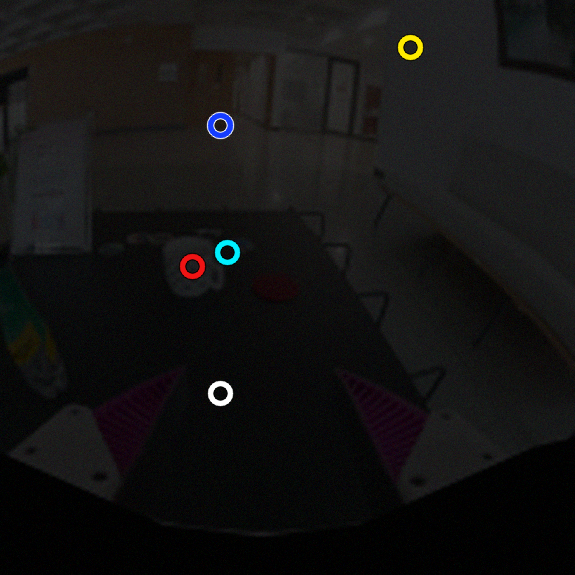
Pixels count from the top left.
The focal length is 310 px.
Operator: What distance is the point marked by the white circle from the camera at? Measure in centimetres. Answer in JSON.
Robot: {"value_cm": 37.7}
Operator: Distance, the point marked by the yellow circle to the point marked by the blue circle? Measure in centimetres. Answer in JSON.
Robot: {"value_cm": 537.1}
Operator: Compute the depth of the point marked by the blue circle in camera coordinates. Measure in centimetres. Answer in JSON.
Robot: {"value_cm": 658.2}
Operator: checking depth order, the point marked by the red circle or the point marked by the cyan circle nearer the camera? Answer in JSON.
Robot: {"value": "point marked by the red circle"}
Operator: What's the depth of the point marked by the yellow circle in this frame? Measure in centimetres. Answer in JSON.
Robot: {"value_cm": 234.3}
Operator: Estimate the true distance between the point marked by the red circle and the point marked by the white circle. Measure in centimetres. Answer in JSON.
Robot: {"value_cm": 22.0}
